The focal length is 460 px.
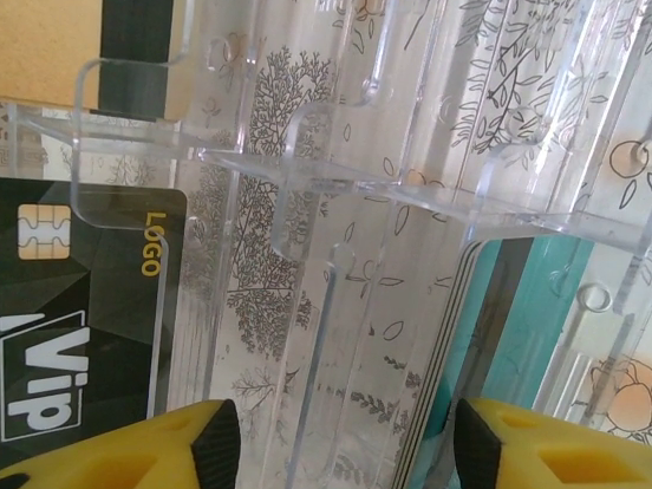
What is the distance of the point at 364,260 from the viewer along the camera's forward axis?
0.515 ft

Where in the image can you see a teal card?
[523, 324]

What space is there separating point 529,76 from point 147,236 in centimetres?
10.2

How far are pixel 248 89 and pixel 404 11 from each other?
0.231 ft

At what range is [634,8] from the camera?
0.103m

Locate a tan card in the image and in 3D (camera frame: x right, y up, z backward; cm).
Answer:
(27, 27), at (-5.0, 3.6, -7.8)

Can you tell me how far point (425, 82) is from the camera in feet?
0.448

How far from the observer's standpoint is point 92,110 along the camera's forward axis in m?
0.088

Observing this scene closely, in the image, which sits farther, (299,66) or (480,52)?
(299,66)

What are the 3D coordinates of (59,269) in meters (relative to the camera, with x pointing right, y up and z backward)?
(-0.053, -0.005, -0.093)

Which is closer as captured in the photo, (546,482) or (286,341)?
(546,482)

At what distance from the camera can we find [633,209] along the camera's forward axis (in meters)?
0.107

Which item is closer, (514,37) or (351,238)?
(514,37)

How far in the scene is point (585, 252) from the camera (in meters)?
0.111

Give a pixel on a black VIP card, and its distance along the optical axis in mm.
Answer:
(62, 311), 95 mm

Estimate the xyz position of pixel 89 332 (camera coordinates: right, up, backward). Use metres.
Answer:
(-0.051, -0.019, -0.100)

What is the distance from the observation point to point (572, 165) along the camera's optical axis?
0.114 m

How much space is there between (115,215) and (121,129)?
1.7 centimetres

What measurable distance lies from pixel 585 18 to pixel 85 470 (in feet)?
0.453

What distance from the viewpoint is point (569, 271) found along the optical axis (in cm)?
10.9
